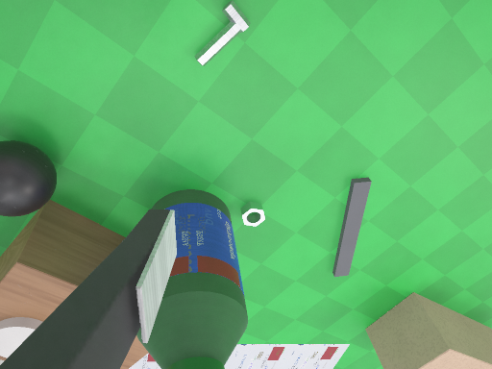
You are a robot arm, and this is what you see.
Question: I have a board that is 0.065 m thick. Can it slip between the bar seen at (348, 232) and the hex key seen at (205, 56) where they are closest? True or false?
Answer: True.

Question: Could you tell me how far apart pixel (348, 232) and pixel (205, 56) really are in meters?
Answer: 0.180

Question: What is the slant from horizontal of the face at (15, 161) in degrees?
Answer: 64

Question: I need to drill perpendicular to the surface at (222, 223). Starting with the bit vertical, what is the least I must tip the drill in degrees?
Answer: 90

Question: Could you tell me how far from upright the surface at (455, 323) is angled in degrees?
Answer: 0

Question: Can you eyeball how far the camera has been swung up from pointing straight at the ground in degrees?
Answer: 37

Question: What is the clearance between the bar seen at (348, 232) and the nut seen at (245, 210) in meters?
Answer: 0.066

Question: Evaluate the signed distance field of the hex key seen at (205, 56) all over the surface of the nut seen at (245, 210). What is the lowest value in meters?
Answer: 0.105

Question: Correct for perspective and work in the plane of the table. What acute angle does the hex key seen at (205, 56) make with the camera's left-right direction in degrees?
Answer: 40

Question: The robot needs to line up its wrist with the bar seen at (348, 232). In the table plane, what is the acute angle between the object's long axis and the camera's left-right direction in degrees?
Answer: 90

